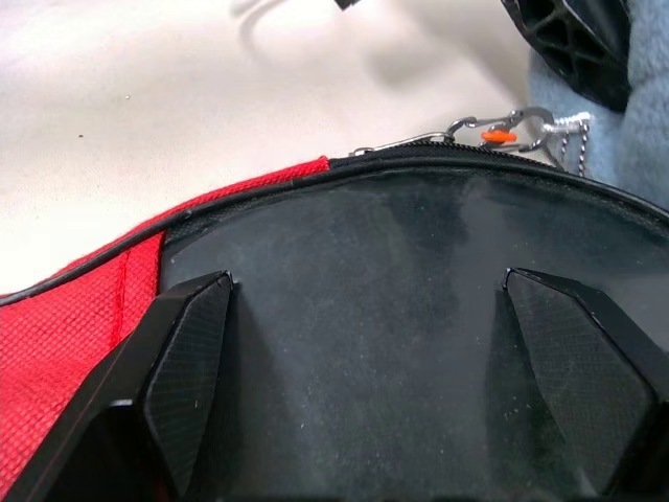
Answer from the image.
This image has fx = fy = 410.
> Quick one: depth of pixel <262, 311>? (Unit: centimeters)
Approximately 10.4 cm
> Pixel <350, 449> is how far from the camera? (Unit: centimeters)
Approximately 8.8 cm
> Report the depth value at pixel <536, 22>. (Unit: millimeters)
Approximately 110 mm
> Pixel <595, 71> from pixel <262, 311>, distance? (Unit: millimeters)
Approximately 108 mm
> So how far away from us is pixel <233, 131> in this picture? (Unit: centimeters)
Approximately 15.8 cm
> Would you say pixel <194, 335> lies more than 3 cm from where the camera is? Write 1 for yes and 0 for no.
1
